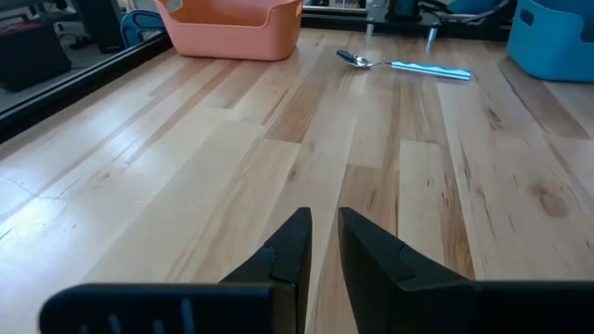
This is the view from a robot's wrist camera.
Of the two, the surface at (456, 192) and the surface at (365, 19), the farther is the surface at (365, 19).
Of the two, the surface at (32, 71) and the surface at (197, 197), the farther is the surface at (32, 71).
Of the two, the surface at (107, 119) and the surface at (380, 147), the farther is the surface at (107, 119).
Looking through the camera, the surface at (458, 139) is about 282 mm away.
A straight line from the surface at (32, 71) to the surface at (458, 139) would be 3190 mm long.
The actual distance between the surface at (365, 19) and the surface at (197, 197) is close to 481 mm.
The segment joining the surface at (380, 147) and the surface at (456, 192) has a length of 75 mm.
